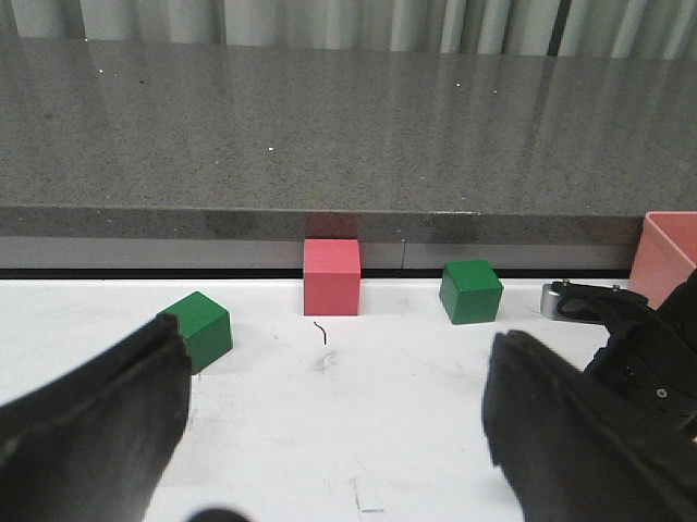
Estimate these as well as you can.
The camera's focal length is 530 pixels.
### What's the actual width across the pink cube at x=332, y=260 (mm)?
That'd be about 57 mm.

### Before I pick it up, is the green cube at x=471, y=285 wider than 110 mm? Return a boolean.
False

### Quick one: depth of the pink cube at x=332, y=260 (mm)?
I'd estimate 559 mm.

